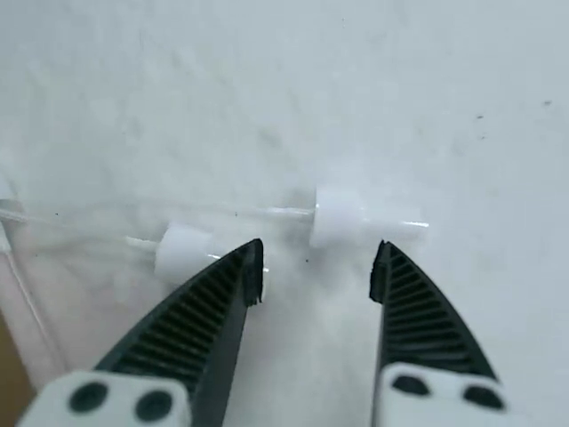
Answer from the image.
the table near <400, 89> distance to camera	175 millimetres
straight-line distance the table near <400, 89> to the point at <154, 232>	124 millimetres
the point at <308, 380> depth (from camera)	159 millimetres
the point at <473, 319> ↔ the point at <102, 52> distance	203 millimetres
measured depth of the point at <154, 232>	175 millimetres
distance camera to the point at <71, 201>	180 millimetres
